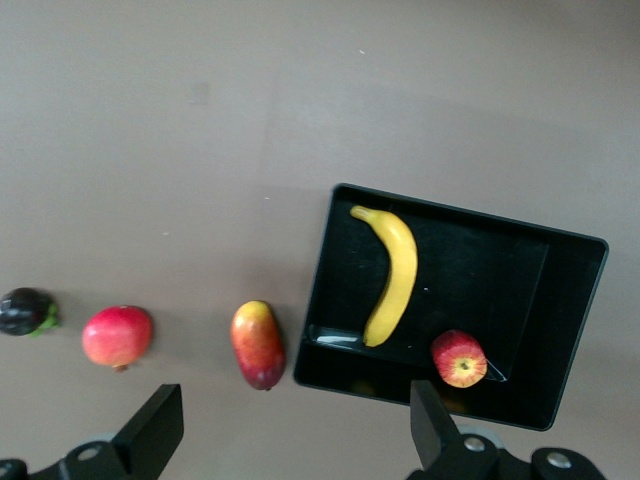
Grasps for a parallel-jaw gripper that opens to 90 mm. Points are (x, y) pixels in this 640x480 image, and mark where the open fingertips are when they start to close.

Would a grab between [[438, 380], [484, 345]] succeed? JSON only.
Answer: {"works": false, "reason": "blocked"}

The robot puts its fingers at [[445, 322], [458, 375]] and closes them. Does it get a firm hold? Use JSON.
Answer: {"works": false, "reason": "finger_hits_object"}

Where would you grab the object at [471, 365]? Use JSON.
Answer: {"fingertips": [[423, 353], [486, 347]]}

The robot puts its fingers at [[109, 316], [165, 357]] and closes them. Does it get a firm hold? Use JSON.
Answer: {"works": false, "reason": "finger_hits_object"}

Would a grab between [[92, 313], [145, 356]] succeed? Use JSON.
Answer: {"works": true}

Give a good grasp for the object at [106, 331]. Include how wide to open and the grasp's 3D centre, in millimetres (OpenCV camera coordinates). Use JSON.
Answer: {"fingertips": [[96, 309], [141, 360]], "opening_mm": 90, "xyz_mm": [-271, 121, 512]}

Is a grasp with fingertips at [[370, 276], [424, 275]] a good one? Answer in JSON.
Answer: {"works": true}

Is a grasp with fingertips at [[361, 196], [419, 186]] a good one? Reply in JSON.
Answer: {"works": false, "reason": "misses"}

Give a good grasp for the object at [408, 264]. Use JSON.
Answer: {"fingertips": [[377, 273], [420, 269]]}

